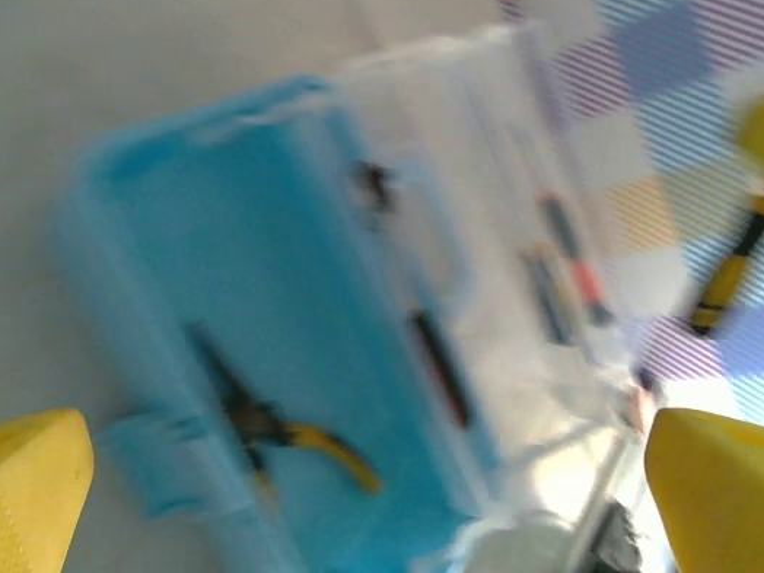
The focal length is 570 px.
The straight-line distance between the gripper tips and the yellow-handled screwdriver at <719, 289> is nineteen centimetres.
